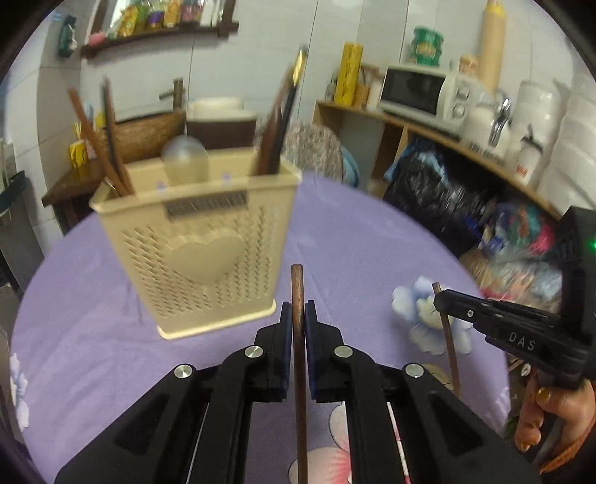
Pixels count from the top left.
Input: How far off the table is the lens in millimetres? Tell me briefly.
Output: It's 213 mm up.
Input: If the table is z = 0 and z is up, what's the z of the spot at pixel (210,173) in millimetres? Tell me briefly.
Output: It's 136 mm up.
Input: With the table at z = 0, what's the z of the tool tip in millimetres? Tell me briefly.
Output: I'd estimate 103 mm.
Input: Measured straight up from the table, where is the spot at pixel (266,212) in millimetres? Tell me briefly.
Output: It's 129 mm up.
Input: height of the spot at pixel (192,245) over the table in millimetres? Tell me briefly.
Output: Its height is 113 mm.
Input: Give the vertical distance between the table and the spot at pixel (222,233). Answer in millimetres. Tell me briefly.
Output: It's 118 mm up.
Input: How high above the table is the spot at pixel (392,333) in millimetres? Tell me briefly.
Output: It's 0 mm up.
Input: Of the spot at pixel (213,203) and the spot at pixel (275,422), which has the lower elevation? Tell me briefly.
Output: It's the spot at pixel (275,422).
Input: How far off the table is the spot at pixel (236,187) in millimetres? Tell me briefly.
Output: It's 152 mm up.
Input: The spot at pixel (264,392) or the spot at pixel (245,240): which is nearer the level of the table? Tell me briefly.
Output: The spot at pixel (245,240) is lower.
